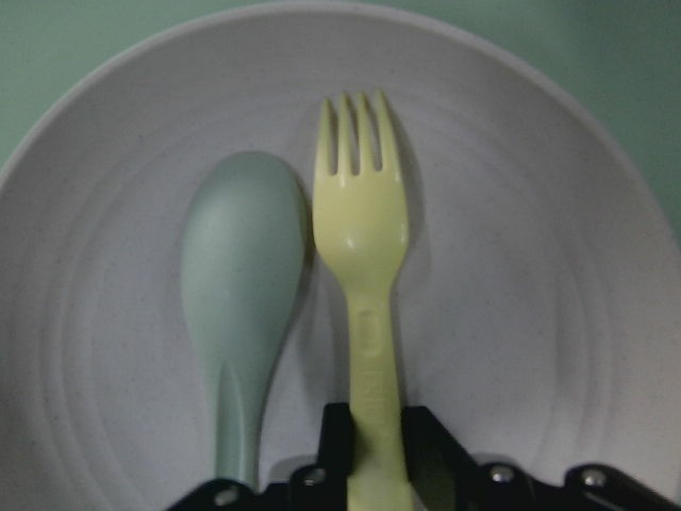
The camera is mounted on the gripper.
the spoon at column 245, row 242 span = 3.1 in.
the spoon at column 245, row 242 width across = 1.2 in.
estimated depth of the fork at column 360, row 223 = 5.6 in.
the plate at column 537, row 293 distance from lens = 5.6 in.
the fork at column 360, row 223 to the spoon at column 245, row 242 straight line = 1.3 in.
